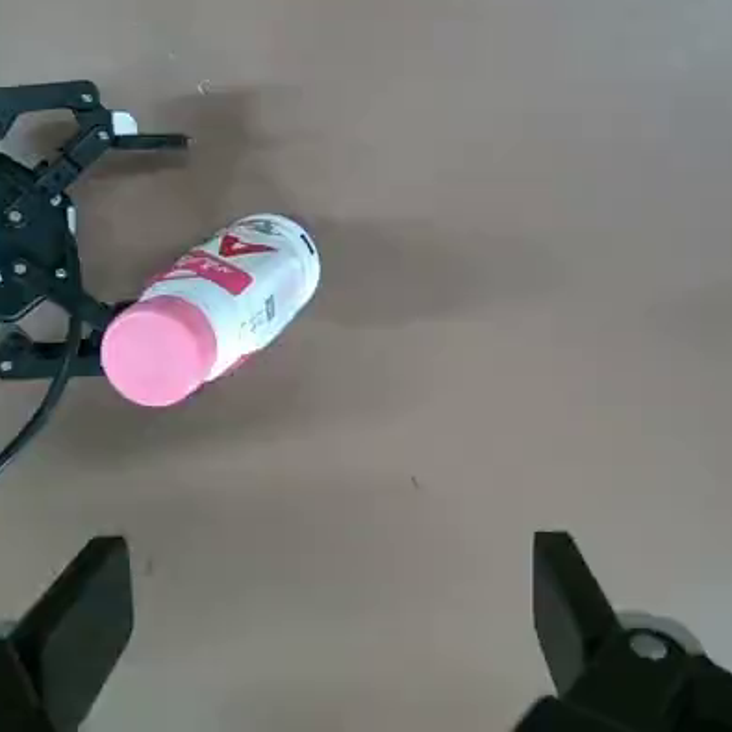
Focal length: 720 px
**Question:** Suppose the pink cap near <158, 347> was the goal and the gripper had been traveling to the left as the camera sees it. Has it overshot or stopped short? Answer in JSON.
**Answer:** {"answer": "stopped short"}

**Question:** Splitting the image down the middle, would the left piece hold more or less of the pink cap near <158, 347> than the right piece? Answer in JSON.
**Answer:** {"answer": "more"}

